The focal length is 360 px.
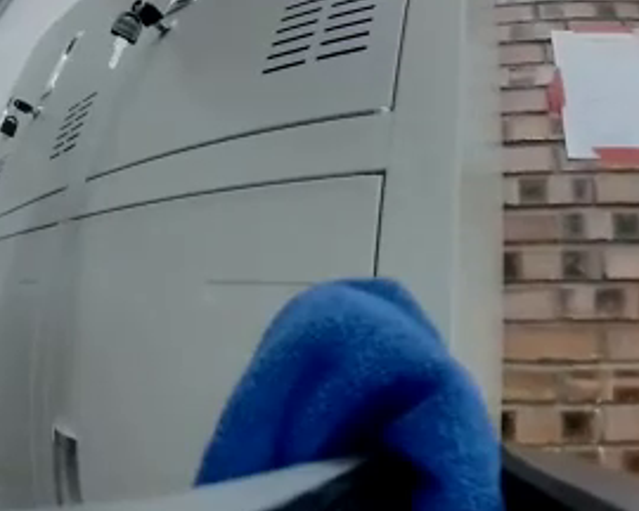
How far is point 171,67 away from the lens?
26.9cm

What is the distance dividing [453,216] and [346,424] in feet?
0.270

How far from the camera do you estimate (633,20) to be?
46.2cm

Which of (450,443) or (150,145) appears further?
(150,145)

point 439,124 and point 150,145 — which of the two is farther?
point 150,145

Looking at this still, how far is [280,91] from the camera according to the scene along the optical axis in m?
0.194

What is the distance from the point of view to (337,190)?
0.510ft

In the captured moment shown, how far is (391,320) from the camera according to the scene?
0.096 meters

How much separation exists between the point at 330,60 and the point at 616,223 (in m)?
0.498

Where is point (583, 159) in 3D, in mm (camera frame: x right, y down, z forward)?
(414, -166, 462)

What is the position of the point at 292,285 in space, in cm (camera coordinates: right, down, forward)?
(-1.1, 1.2, 15.4)

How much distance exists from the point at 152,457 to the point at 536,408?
0.475m

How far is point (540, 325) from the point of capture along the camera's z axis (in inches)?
17.46

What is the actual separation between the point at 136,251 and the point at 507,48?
716mm

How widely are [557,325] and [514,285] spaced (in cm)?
9.0

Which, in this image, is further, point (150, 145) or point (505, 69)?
point (505, 69)

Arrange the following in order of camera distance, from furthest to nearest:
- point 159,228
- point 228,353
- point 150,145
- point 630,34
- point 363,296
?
point 630,34
point 150,145
point 159,228
point 228,353
point 363,296

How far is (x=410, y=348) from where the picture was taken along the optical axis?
3.44 inches

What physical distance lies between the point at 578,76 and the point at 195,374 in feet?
2.364

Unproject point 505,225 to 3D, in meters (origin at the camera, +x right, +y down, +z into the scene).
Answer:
(0.286, -0.050, 0.506)

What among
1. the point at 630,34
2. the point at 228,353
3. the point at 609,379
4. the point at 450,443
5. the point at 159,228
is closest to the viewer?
the point at 450,443

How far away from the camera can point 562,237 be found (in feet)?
1.491

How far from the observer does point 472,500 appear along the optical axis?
2.68 inches
